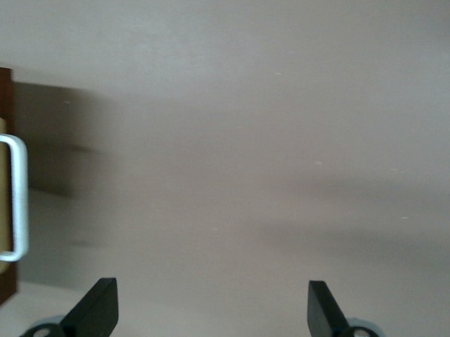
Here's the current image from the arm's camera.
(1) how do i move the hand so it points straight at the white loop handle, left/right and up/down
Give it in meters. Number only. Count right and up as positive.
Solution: -0.25, +0.06
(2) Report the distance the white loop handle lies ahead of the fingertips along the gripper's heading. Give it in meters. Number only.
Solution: 0.23
